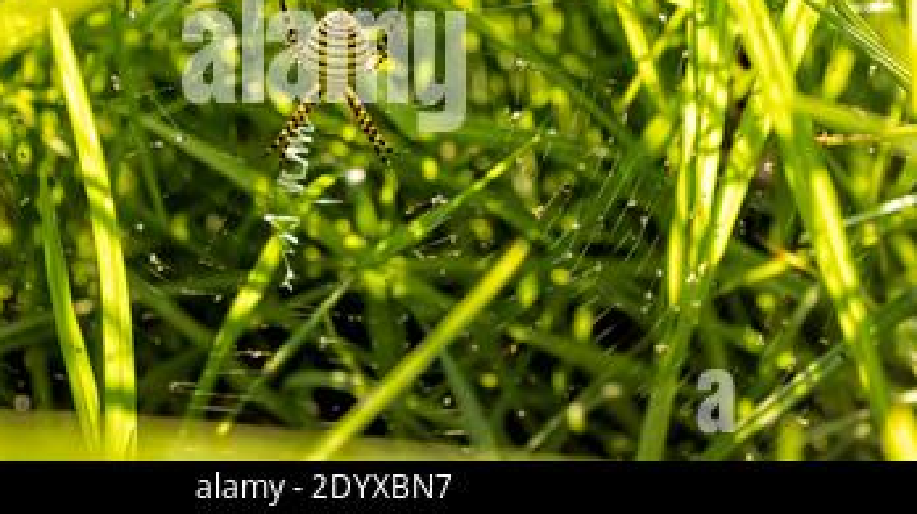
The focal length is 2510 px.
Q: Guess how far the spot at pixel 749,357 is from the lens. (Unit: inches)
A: 20.1 inches.
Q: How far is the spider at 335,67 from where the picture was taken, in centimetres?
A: 51.4 centimetres.
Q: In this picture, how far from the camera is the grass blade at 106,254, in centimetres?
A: 47.1 centimetres.
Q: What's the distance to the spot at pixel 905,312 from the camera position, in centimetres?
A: 48.4 centimetres.
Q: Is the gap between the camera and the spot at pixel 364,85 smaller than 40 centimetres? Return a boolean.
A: False
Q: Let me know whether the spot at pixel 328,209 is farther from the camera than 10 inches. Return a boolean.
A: True
